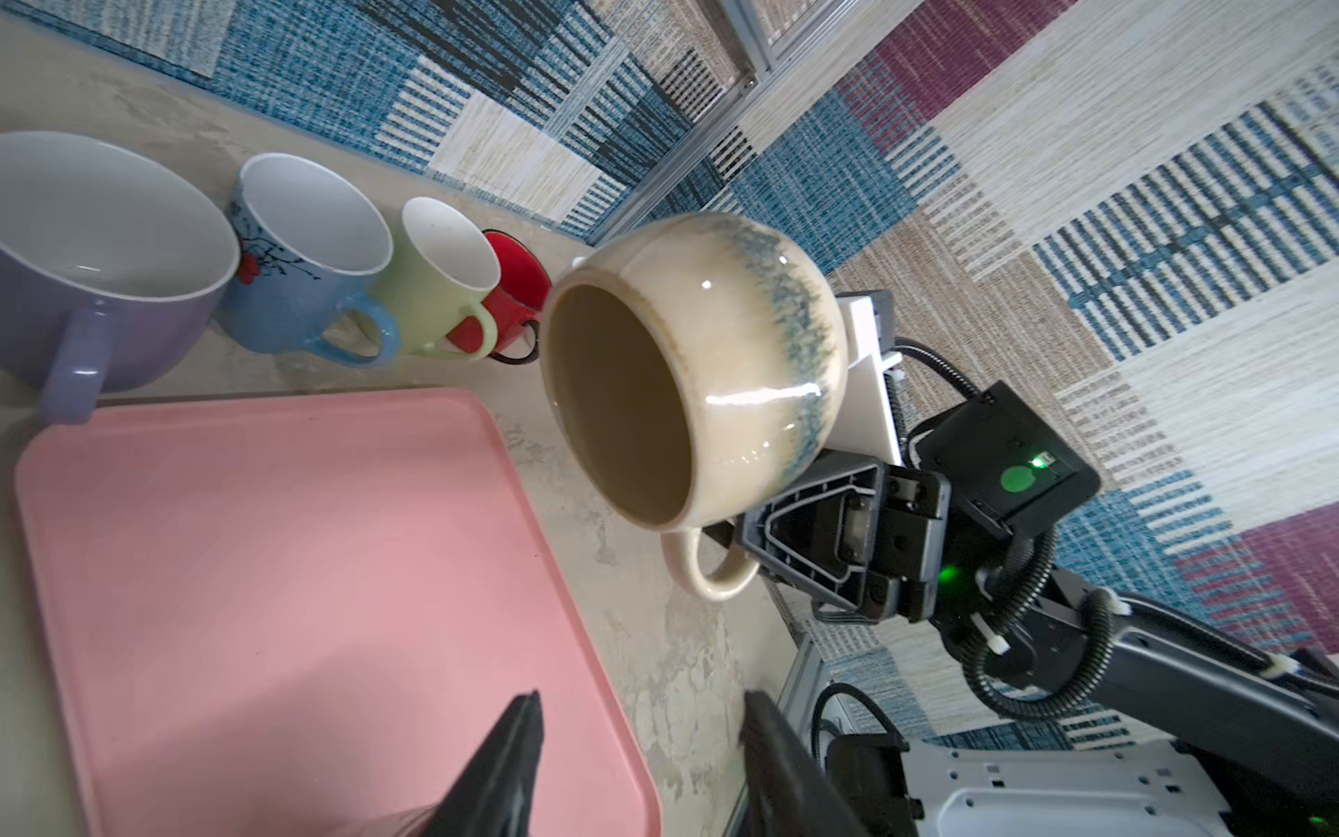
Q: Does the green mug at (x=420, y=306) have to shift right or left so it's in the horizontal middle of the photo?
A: Right.
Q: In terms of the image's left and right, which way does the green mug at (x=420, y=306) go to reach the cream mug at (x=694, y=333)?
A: Right.
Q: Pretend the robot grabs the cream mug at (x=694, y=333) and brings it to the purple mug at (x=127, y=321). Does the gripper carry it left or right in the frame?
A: Left.
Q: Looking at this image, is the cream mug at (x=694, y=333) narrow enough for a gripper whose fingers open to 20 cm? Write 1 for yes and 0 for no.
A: 1
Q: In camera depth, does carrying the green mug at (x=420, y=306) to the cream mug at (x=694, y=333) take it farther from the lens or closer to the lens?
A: Closer.
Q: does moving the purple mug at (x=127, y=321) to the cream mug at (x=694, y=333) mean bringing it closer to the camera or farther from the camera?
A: Closer.
